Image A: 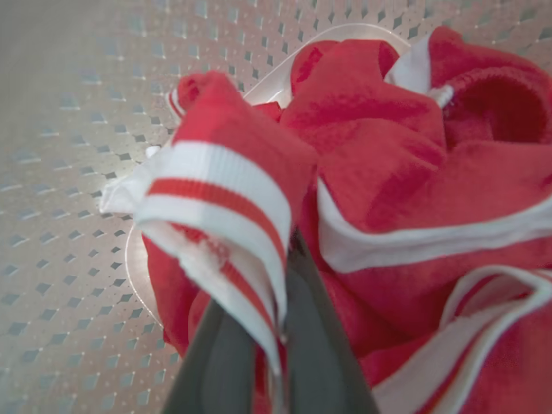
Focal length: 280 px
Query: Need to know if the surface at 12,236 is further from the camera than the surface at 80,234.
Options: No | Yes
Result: No
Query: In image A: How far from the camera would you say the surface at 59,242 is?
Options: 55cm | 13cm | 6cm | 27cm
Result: 13cm
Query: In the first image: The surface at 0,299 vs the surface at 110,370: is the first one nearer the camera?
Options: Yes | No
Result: Yes
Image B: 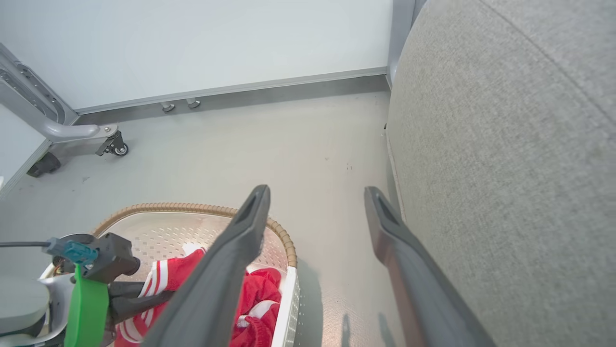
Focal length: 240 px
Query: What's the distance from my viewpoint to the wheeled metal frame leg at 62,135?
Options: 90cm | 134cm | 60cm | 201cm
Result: 60cm
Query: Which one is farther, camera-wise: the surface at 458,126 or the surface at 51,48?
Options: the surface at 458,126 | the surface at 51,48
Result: the surface at 51,48
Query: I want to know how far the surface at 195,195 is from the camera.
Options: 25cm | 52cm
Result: 52cm
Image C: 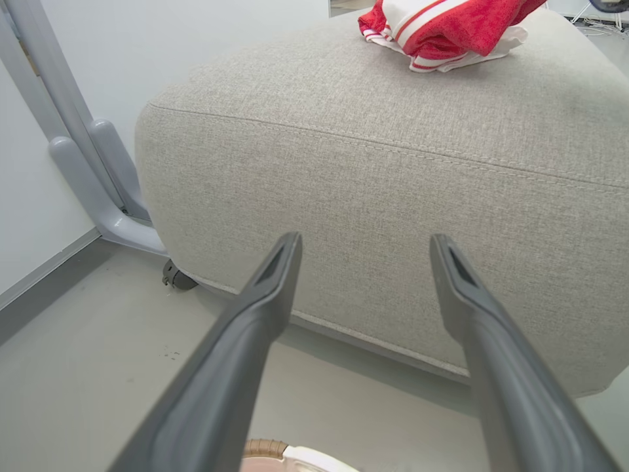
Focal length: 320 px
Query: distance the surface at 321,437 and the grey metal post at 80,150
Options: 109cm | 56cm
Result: 56cm
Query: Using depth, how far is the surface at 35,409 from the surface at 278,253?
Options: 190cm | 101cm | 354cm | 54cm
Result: 54cm
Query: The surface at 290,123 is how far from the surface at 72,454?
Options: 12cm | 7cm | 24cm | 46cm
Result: 46cm
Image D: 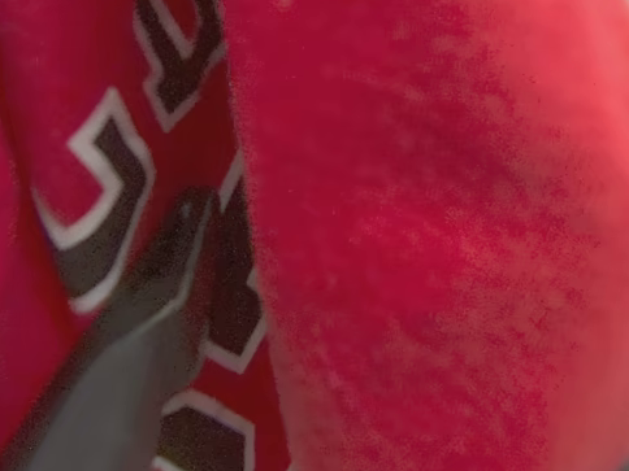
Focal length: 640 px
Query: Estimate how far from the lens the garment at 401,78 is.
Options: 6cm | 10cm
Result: 6cm
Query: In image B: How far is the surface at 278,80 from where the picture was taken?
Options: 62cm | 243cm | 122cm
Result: 62cm
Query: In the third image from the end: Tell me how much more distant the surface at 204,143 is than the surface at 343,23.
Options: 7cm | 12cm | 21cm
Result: 12cm
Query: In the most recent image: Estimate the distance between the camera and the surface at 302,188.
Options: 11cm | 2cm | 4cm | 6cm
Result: 6cm
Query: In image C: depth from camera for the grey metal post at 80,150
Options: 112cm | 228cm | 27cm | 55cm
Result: 55cm
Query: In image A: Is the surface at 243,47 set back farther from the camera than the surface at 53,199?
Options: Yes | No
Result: Yes
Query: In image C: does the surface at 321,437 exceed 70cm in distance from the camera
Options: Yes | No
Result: No
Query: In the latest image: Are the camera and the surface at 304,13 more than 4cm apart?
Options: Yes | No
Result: Yes
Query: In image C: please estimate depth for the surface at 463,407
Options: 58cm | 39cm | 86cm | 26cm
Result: 39cm
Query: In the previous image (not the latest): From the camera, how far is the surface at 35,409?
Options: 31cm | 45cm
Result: 45cm
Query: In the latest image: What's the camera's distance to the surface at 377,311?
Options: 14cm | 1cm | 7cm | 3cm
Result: 7cm
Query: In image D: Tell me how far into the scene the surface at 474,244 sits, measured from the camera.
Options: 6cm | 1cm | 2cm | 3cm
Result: 6cm
